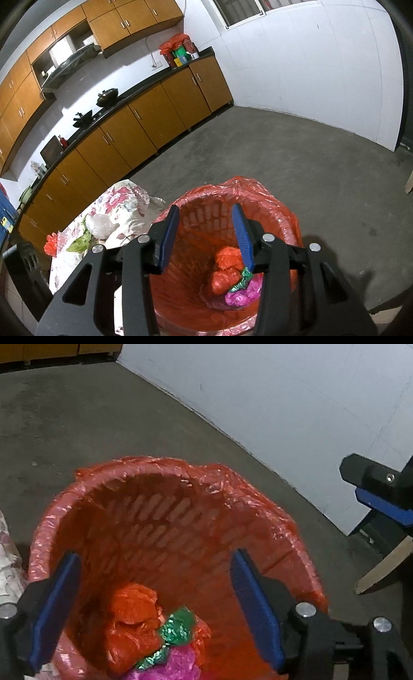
Q1. From the spot at pixel (61, 640), how far is the red plastic-lined lattice basket located at (171, 507)?
A1. 222 mm

Q2. How far is the spot at pixel (359, 527) from me, looking through this camera?
A2. 1351 mm

Q3. Could you tell me how far apart the spot at pixel (126, 627) and the spot at pixel (196, 434) really are?
A3. 1243 mm

Q4. Of the two, the red plastic-lined lattice basket located at (171, 507) and the spot at pixel (101, 527), which one is farther back?
A4. the red plastic-lined lattice basket located at (171, 507)

Q5. Which is at less depth: the spot at pixel (126, 627) or the spot at pixel (196, 434)?
A5. the spot at pixel (126, 627)

Q6. Can you estimate how far the spot at pixel (146, 429) is from the spot at pixel (132, 619)?
A6. 1126 mm

Q7. I need the actual distance from the spot at pixel (359, 527) to the spot at pixel (101, 527), not the on-screen one.
A7. 1413 mm

Q8. Work out how far the spot at pixel (132, 619) is from the camera's viewpoint.
A8. 361 mm

